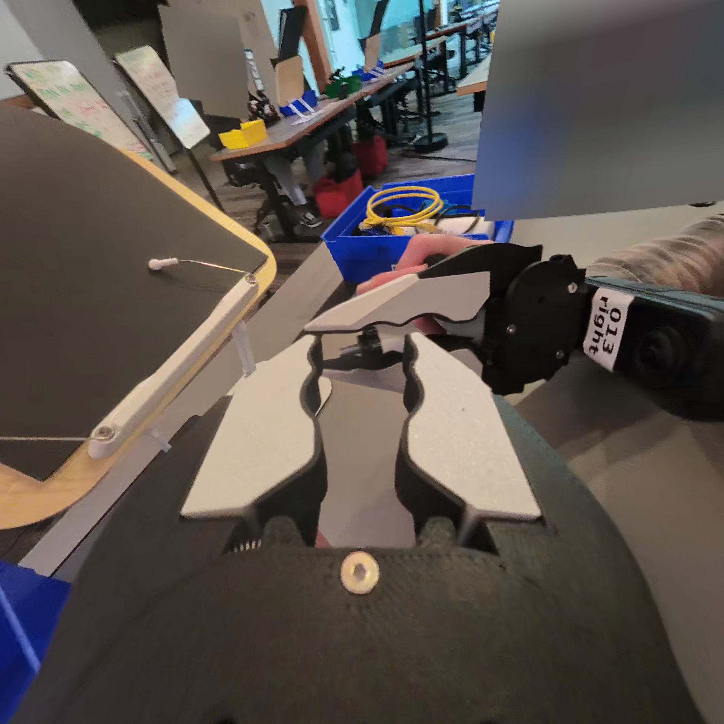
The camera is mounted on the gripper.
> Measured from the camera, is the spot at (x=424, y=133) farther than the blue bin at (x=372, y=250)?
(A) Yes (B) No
(A)
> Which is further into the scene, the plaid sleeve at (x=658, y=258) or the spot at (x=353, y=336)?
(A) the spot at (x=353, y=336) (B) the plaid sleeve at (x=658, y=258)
(A)
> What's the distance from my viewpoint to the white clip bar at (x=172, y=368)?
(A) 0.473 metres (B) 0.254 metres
(B)
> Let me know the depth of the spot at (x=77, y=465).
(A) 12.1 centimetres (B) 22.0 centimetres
(B)
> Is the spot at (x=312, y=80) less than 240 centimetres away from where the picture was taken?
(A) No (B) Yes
(A)
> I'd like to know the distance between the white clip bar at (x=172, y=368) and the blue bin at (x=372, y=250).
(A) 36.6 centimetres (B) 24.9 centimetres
(A)
